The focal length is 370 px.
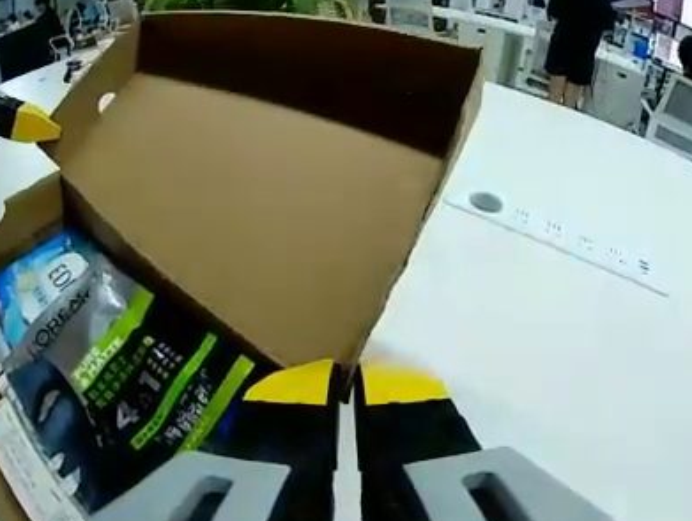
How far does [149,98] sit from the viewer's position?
0.244 meters

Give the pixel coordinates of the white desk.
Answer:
(627,365)

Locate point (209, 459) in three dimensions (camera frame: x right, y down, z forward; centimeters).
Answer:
(-2.7, 4.2, 6.5)

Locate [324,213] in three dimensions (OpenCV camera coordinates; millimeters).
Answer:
(-10, -22, 174)

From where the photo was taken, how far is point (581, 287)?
1.020ft

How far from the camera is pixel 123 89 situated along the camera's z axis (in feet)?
0.856

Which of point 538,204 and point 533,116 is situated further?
point 533,116

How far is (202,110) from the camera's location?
0.219 metres

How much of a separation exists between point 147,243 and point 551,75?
8.980 ft

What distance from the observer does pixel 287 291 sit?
16.7 centimetres

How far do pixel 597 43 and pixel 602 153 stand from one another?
6.767 ft

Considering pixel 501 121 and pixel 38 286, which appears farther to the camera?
pixel 501 121

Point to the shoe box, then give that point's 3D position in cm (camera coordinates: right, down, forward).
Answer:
[220, 224], at (-6.6, -1.8, 18.8)

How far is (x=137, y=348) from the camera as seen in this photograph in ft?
0.574

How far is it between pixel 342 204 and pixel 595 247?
338mm

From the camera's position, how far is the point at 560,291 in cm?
30.8

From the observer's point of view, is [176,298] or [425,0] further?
[425,0]

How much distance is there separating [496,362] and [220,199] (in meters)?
0.219

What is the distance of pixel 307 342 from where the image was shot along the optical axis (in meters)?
0.158
